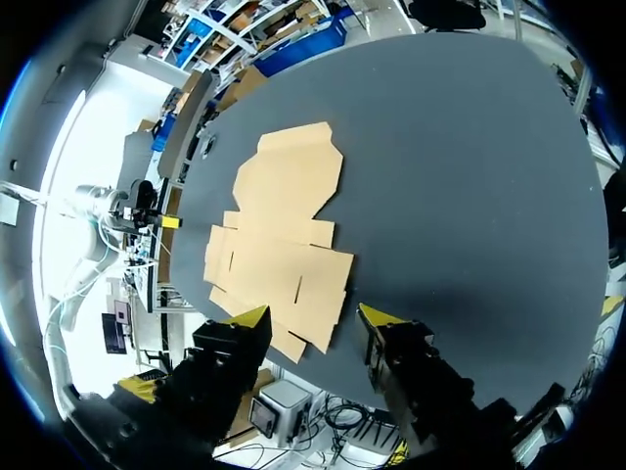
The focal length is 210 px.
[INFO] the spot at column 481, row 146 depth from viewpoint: 18.4 cm
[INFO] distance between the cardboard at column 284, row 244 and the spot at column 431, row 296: 23.5 cm
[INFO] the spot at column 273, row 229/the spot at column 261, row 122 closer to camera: the spot at column 273, row 229
